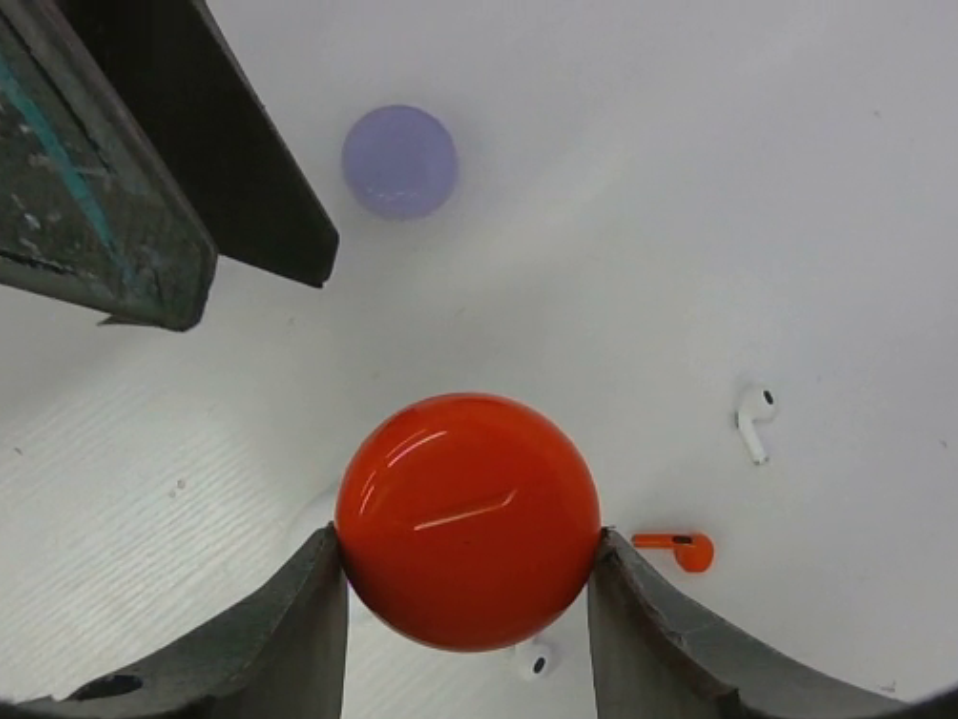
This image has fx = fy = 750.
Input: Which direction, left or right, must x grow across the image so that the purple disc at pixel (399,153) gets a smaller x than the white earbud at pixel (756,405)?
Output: Right
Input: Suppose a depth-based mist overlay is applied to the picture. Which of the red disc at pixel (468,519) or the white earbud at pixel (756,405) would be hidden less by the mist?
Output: The red disc
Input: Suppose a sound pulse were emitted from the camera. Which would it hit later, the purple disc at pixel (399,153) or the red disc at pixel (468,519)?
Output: The purple disc
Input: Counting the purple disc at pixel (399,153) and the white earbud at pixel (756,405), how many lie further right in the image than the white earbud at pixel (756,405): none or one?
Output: None
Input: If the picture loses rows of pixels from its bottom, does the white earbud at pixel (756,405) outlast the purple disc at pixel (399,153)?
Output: No
